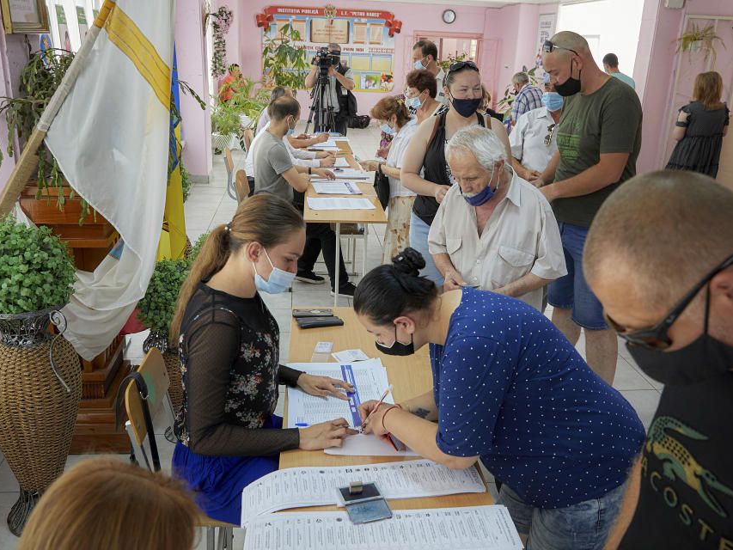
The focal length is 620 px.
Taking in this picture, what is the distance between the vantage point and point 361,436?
1807 millimetres

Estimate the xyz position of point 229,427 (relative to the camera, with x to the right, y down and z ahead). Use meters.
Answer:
(-0.40, 0.44, 1.80)

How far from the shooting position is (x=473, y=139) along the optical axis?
237cm

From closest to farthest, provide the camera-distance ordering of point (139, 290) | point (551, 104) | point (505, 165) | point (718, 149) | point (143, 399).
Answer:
point (143, 399)
point (505, 165)
point (139, 290)
point (551, 104)
point (718, 149)

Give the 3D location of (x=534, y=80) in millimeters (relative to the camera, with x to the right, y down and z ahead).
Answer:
(2125, -2466, 7785)

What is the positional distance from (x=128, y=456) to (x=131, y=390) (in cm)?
137

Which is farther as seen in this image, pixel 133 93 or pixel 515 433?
pixel 133 93

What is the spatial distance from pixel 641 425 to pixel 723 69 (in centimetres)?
842

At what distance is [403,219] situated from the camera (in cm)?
444

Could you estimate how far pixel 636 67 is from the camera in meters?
8.51

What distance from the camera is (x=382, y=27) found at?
1612cm

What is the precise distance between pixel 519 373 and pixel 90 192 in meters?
2.03

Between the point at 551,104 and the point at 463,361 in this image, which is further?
the point at 551,104

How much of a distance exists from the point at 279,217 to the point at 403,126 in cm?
316

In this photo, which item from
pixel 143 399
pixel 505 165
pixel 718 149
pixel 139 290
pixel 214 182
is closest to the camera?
pixel 143 399

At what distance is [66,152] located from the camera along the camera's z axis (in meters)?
2.58

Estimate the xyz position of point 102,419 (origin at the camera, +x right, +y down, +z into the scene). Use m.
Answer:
(-1.30, 0.72, 3.09)

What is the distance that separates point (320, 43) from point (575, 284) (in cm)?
1450

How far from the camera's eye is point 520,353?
1466 millimetres

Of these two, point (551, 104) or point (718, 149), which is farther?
point (718, 149)

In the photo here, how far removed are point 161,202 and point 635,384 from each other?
118 inches

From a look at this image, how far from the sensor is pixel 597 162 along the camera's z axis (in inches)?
117

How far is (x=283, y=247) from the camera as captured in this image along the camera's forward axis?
1935mm
